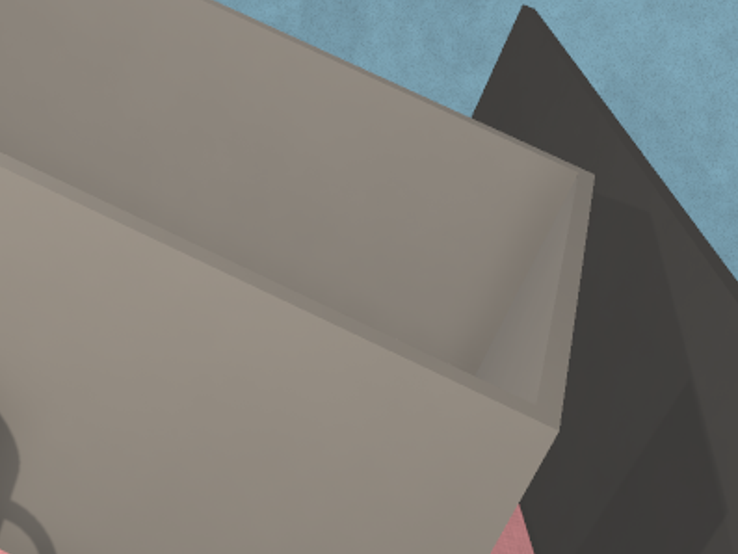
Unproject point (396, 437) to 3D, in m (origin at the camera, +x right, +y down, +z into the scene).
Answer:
(0.014, 0.078, 0.557)

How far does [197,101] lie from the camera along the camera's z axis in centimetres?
93.2

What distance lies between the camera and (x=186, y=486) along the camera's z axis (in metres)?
0.597

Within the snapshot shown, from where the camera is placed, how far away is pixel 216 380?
56.8 cm

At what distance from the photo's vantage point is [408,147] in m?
0.907

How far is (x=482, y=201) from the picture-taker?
35.84 inches

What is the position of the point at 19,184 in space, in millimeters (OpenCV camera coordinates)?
(-169, -45, 550)

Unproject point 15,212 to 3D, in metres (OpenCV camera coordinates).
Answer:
(-0.173, -0.031, 0.557)

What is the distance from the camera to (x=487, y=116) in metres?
1.630

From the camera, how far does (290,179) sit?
0.940 m

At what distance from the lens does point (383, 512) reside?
1.888 feet

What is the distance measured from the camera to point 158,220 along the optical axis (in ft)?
3.223
